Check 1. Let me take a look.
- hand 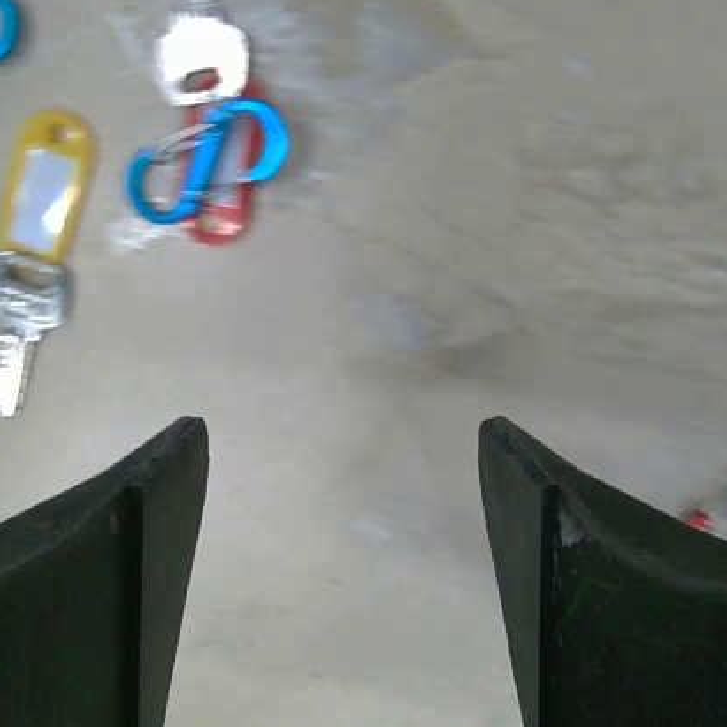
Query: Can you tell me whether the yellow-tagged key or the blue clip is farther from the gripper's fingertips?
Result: the yellow-tagged key
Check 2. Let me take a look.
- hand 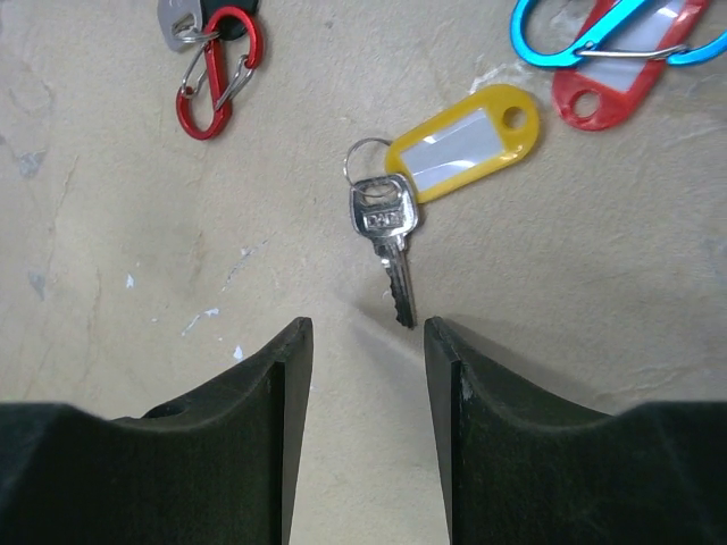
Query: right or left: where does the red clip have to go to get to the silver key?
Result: right
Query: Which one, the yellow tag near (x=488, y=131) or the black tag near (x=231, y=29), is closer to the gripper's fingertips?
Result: the yellow tag
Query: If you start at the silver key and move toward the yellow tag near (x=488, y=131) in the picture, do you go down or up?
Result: up
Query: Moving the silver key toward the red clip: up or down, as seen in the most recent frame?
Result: up
